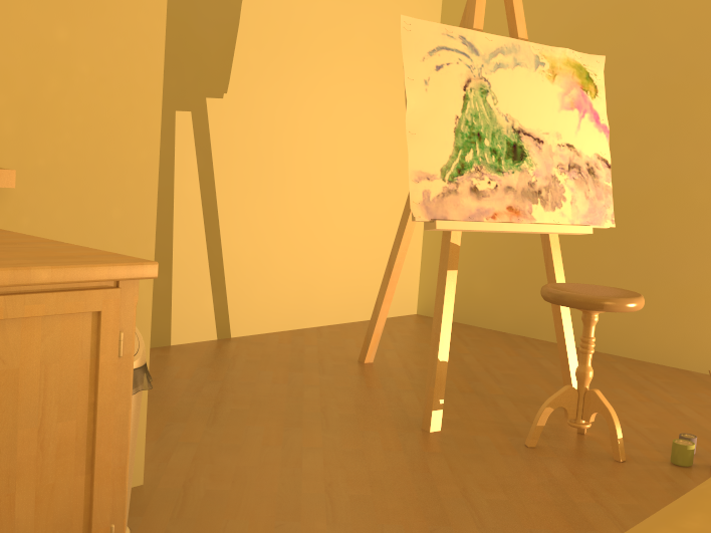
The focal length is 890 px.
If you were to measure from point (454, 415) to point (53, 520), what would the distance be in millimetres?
2060

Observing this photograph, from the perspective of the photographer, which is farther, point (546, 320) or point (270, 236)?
point (546, 320)

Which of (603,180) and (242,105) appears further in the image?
(242,105)

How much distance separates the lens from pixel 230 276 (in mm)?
4445

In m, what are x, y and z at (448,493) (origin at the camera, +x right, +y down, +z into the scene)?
(0.27, 0.65, 2.54)

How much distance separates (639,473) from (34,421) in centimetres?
201

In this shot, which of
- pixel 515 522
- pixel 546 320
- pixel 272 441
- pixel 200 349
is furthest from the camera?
pixel 546 320

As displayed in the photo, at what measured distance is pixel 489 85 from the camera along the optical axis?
329cm

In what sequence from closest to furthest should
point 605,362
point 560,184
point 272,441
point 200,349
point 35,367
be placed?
point 35,367, point 272,441, point 560,184, point 200,349, point 605,362

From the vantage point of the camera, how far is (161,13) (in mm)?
2313

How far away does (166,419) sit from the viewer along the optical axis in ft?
10.1

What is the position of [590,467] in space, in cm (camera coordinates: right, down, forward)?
(76, 65, 284)

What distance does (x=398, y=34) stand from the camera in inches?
202

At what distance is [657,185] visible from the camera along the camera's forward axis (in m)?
4.53

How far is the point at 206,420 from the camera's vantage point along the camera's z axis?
10.2 feet

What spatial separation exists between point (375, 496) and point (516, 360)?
2.08m

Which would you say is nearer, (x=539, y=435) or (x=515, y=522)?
(x=515, y=522)

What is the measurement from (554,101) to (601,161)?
332 millimetres

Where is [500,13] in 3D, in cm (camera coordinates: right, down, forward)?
(84, -147, 513)

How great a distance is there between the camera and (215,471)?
2604 mm

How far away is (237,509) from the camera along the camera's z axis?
7.66ft

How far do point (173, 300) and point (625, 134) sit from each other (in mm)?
2470

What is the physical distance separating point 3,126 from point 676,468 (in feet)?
7.38
